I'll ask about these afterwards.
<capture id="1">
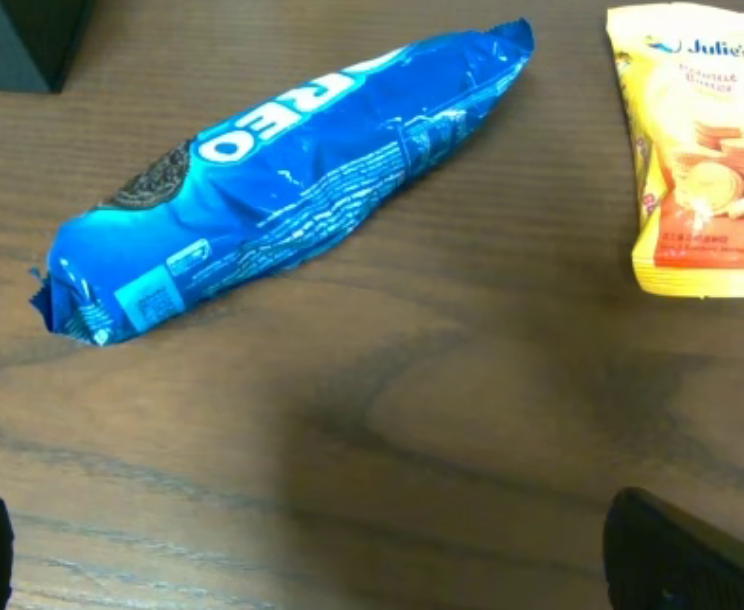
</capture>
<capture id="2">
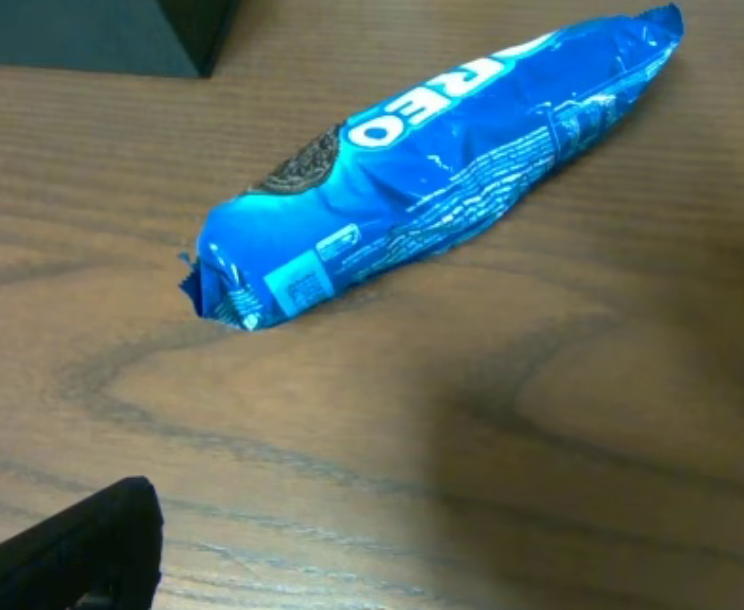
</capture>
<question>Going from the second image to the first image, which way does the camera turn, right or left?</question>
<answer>Right</answer>
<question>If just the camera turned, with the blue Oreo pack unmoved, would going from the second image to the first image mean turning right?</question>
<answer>Yes</answer>
